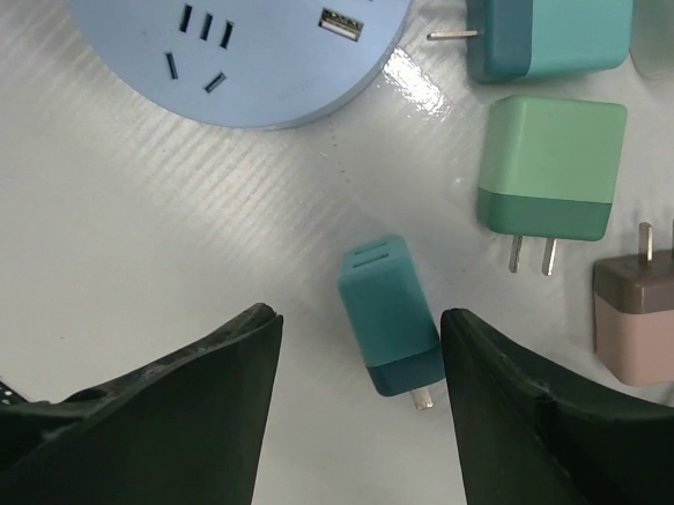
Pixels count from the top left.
**Question:** Rotate this picture by 180°. Which side is the two-tone teal plug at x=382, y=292 on relative to the white power strip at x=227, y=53, left or right?
**Answer:** left

**Question:** From which side of the photo should a sideways-moving cover start so that the white power strip stays visible longer than the two-tone teal plug, right or left?
**Answer:** right

